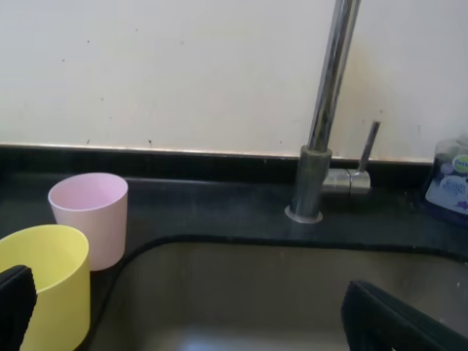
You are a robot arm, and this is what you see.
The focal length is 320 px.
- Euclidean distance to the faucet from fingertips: 336 mm
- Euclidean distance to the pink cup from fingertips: 216 mm
